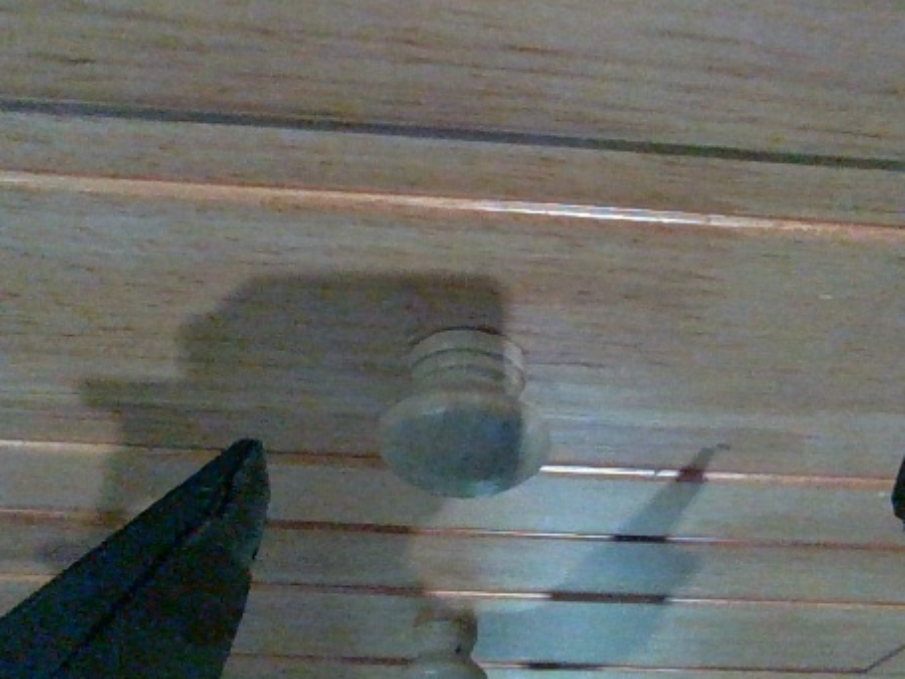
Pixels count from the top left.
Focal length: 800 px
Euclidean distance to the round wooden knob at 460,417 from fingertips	1.7 cm.
